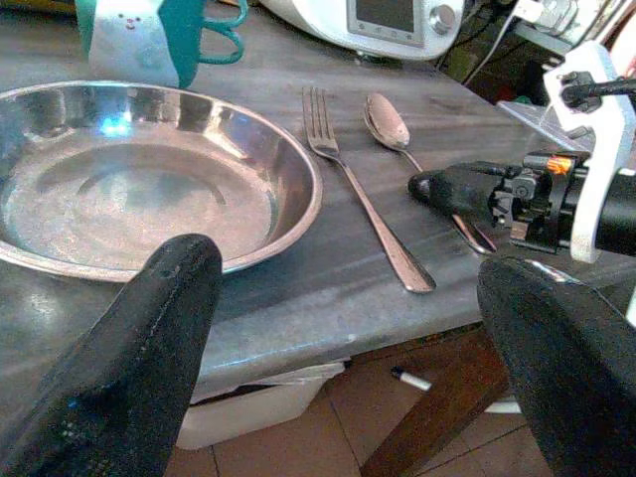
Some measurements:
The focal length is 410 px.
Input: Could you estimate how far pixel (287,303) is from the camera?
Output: 7.2 inches
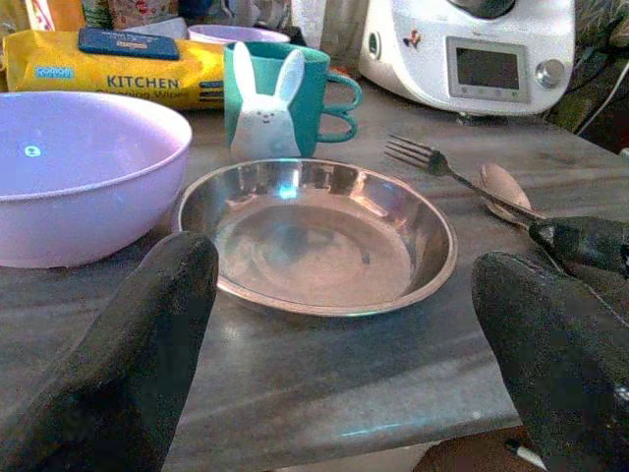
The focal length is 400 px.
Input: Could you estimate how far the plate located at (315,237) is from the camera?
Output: 10.1 inches
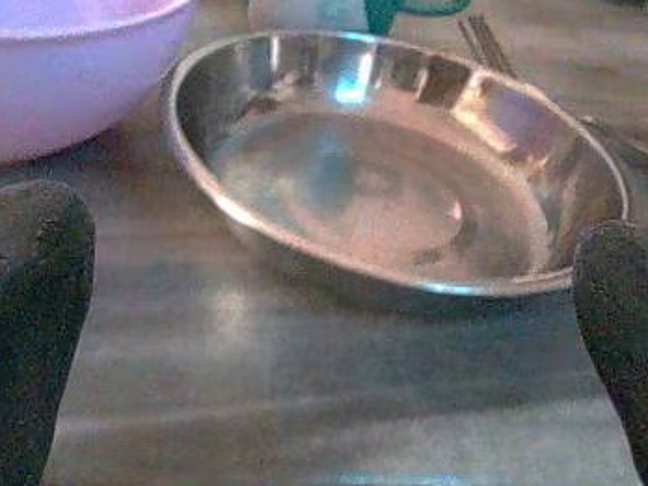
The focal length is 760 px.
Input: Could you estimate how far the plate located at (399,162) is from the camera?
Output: 11.3 inches
